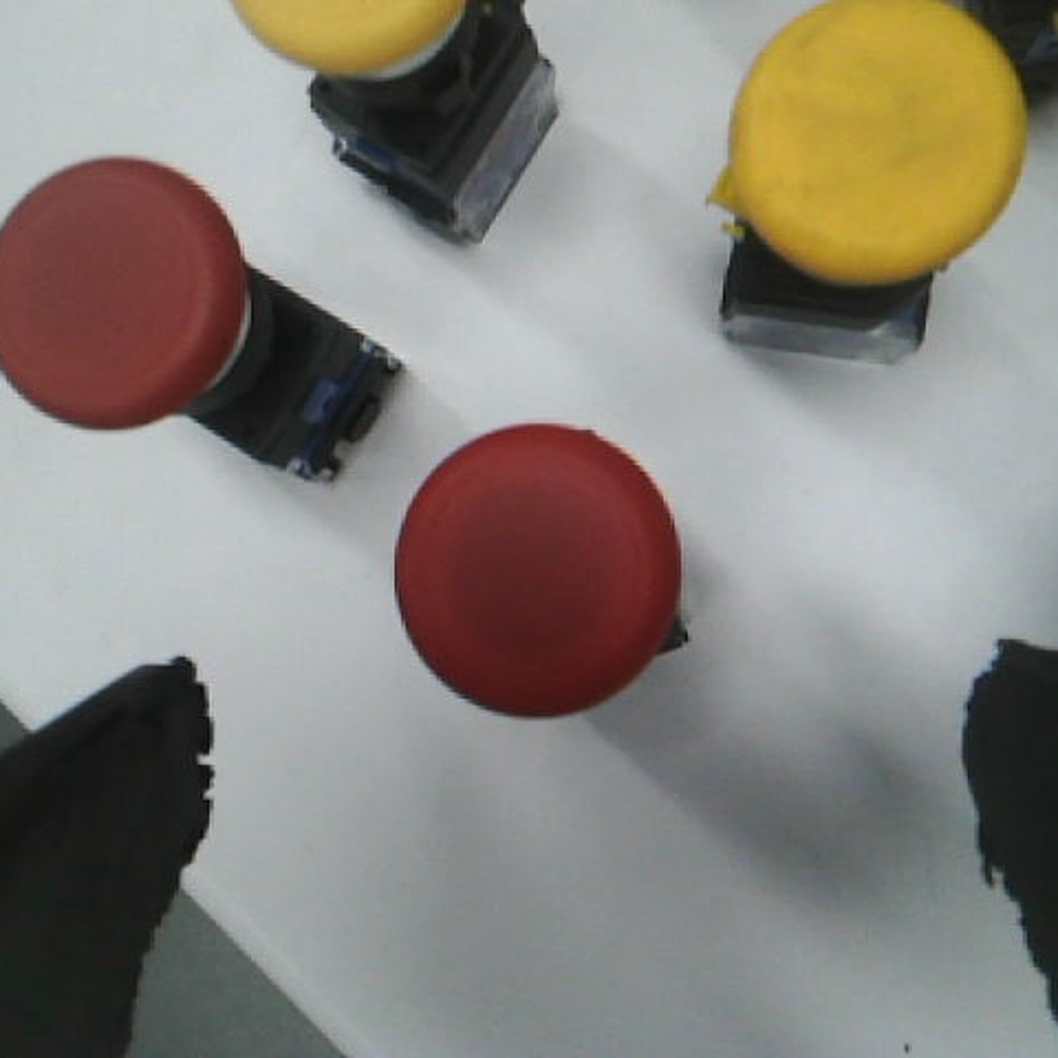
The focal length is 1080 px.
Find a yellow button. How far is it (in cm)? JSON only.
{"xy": [878, 137], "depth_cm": 14.0}
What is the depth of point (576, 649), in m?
0.14
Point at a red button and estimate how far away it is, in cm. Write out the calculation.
Location: (536, 567)
Opposite edges: (538, 424), (538, 717)
Apparent span = 717 - 424 = 293 px
Real span ~ 3.8 cm
Depth = focal length * real span / apparent span = 1080 * 3.8 / 293 = 14.0 cm
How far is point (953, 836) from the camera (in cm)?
20.0
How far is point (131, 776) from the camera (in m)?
0.09
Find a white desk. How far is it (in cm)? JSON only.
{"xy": [829, 728], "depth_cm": 20.4}
